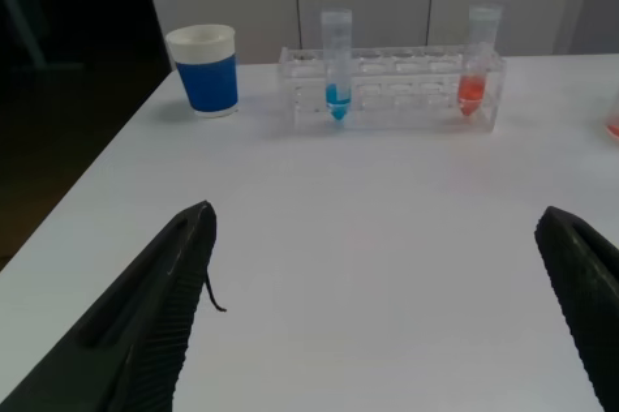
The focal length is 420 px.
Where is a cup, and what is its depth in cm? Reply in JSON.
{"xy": [201, 44], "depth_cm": 45.6}
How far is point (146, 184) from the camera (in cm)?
41.1
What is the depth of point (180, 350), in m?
0.085
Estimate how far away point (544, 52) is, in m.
1.081
